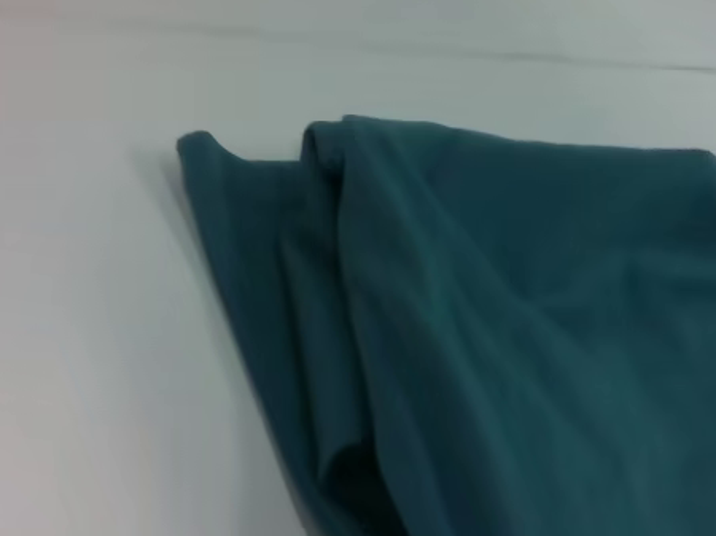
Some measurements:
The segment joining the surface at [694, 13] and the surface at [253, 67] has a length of 0.356 meters.
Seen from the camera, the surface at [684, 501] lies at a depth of 0.323 meters.
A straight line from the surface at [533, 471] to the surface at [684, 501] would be 0.065 meters long.
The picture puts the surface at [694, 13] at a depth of 0.628 meters.
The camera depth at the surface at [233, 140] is 0.354 meters.
